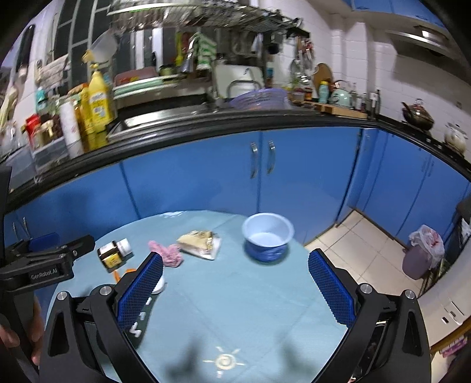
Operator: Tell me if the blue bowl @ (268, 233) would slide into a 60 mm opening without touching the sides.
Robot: no
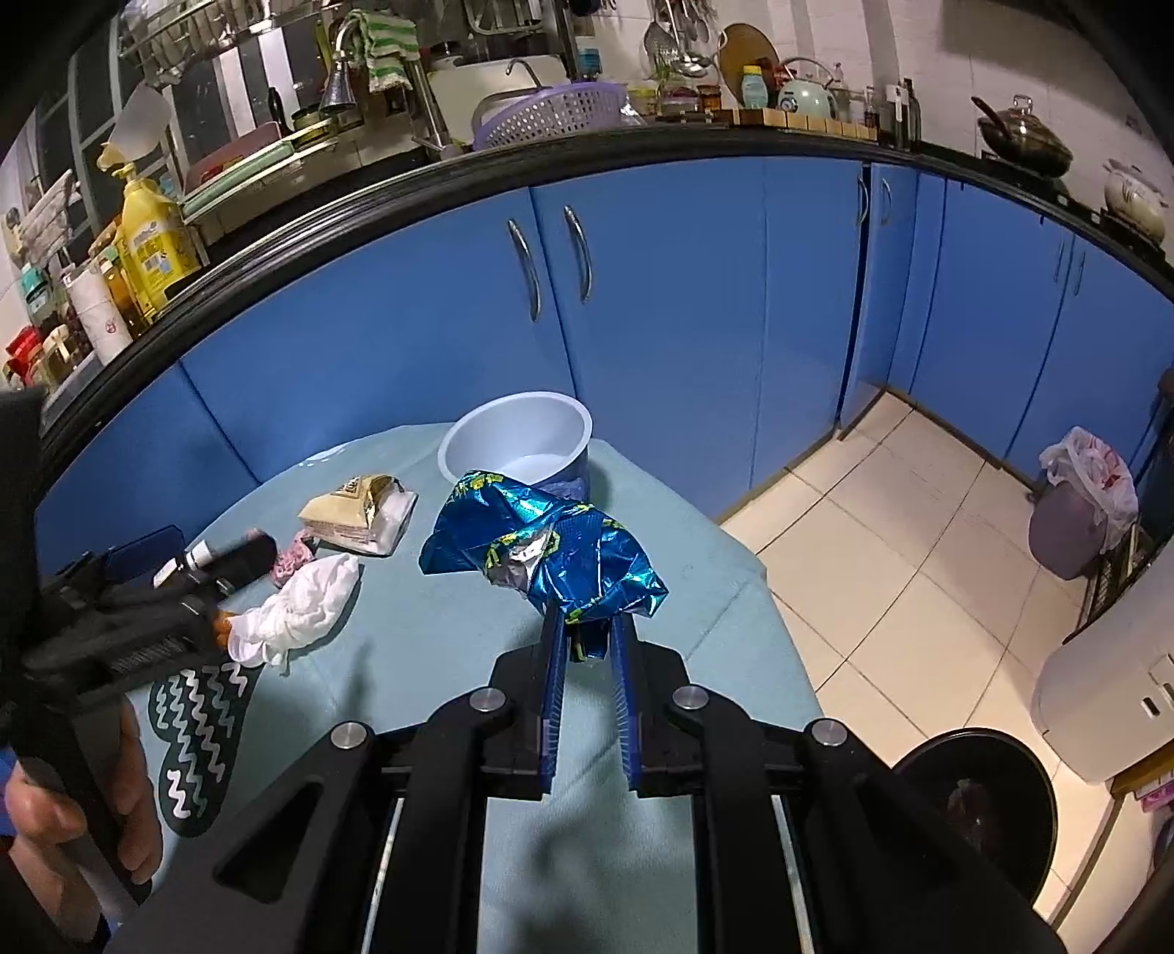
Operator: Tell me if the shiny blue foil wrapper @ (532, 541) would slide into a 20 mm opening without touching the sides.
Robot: no
